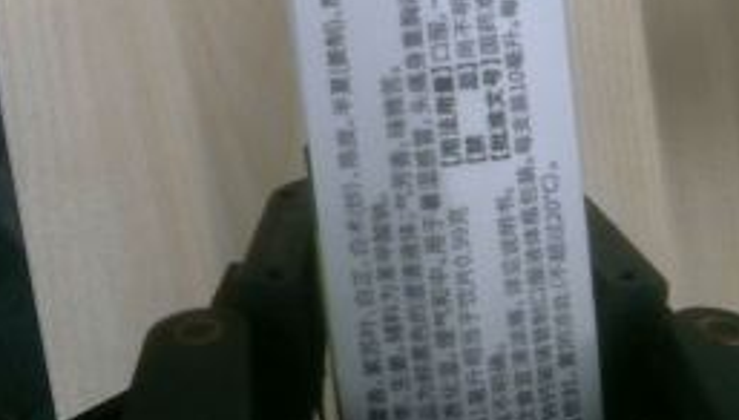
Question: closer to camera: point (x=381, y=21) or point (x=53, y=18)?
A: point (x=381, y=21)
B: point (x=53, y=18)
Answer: A: point (x=381, y=21)

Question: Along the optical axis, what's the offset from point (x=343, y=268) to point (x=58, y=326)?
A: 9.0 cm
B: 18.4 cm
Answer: A: 9.0 cm

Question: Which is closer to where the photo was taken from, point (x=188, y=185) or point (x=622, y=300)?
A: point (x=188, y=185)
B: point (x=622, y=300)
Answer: B: point (x=622, y=300)

